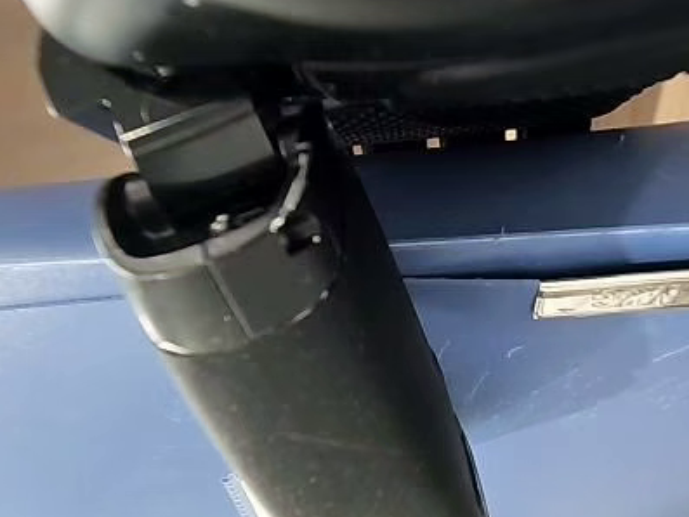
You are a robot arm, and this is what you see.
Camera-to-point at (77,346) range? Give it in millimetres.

102

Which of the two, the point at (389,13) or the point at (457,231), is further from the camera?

point at (457,231)

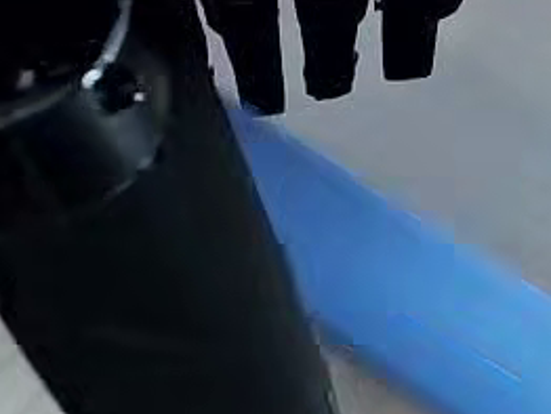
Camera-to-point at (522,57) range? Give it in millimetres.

255

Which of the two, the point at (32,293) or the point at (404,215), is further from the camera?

point at (404,215)

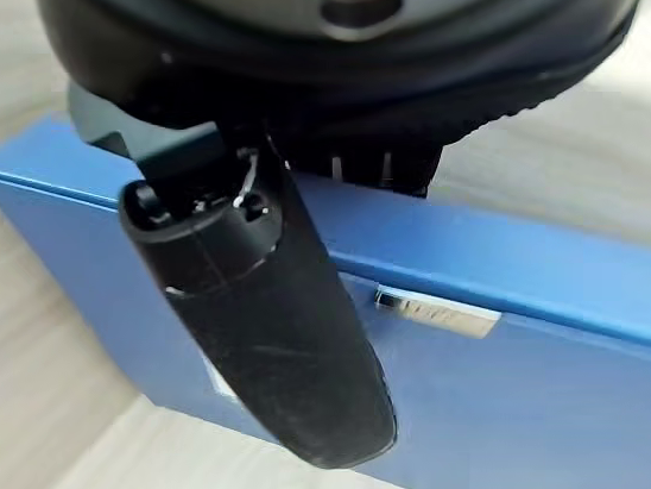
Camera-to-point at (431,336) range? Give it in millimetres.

99

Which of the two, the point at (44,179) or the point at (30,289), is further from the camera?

point at (30,289)

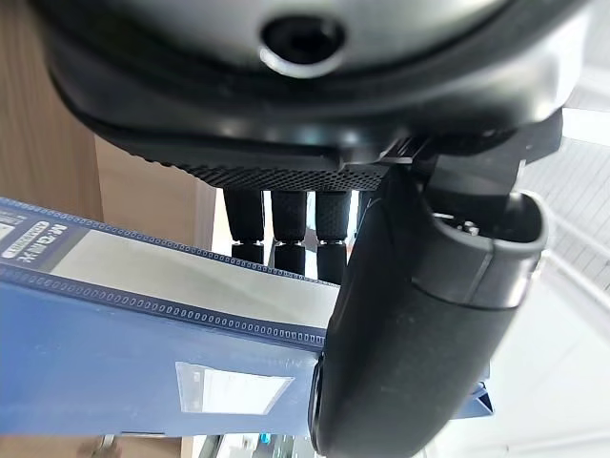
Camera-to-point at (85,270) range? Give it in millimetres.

103

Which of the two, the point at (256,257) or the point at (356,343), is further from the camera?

point at (256,257)

